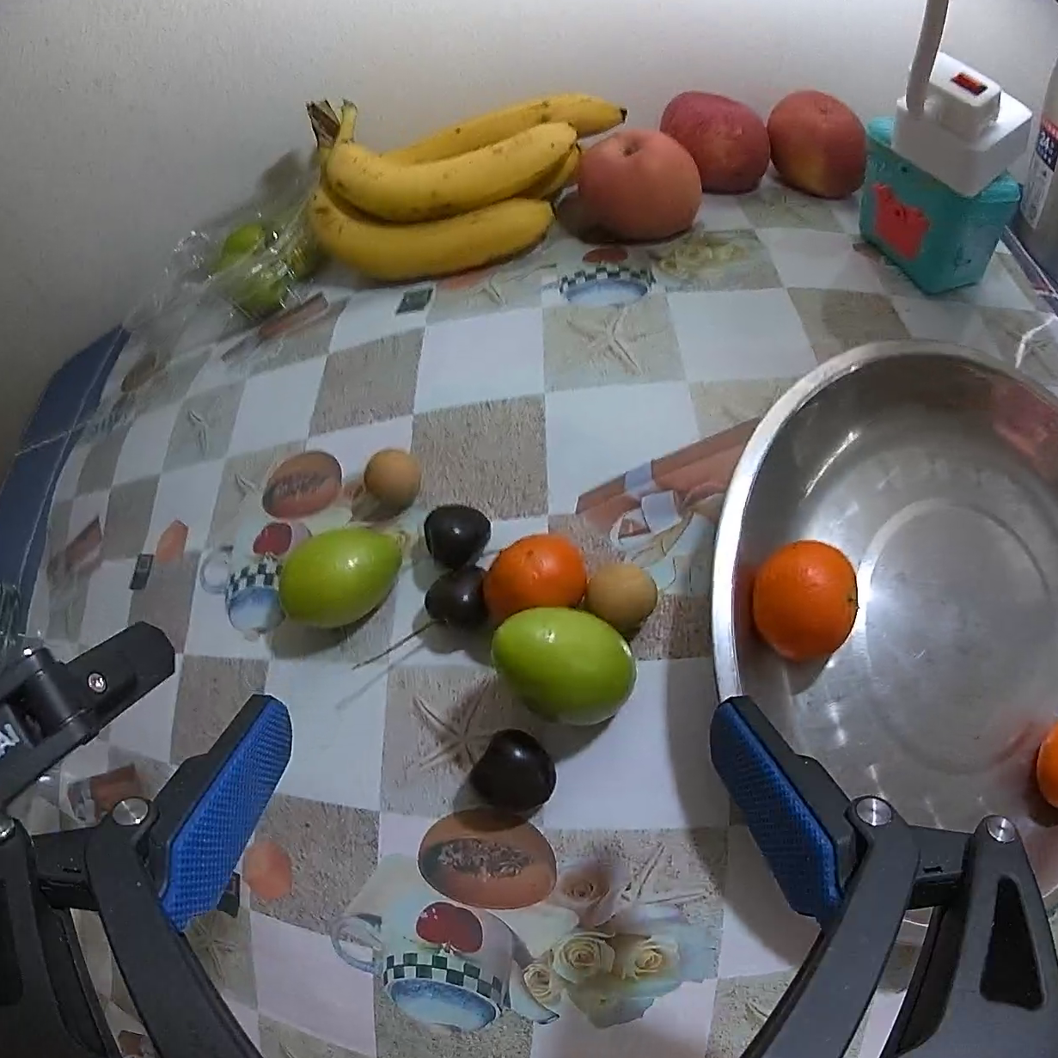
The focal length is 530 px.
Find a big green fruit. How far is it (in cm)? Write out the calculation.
Location: (568, 662)
Edge pixels: (528, 704), (599, 618)
Apparent size = sqrt((599 - 528)**2 + (704 - 618)**2) = 112 px
Real size ~ 3.3 cm
Distance from the camera = focal length * real size / apparent size = 530 * 3.3 / 112 = 15.6 cm
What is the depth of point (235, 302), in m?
0.324
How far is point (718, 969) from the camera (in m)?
0.131
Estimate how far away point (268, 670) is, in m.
0.230
